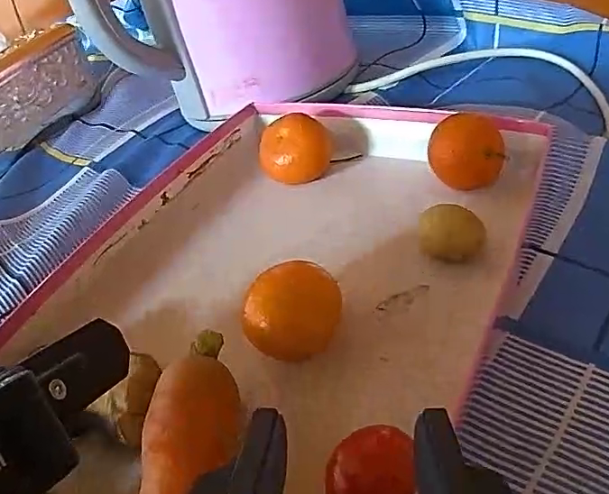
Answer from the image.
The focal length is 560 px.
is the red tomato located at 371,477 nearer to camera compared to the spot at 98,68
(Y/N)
Y
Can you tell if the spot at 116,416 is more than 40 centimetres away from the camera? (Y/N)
N
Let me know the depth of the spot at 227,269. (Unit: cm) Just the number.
26.3
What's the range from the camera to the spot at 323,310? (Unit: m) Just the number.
0.200
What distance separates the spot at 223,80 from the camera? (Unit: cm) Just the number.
36.6
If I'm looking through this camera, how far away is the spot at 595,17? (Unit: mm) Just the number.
380
